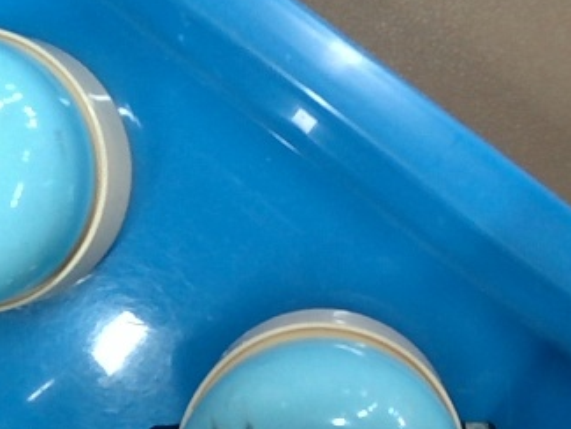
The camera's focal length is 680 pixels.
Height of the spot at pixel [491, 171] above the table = 3 cm.
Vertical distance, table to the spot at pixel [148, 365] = 0 cm.
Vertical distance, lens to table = 16 cm.
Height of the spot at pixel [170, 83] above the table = 0 cm.
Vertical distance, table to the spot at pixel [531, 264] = 3 cm.
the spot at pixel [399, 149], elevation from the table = 3 cm.
